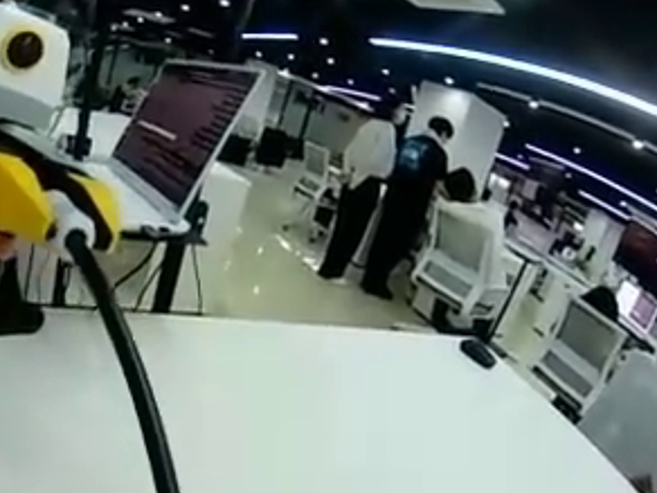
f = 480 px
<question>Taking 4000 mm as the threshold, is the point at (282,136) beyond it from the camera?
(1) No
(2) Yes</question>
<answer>2</answer>
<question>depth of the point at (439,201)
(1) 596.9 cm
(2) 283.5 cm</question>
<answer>2</answer>
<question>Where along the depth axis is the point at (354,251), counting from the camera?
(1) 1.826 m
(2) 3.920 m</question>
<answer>2</answer>
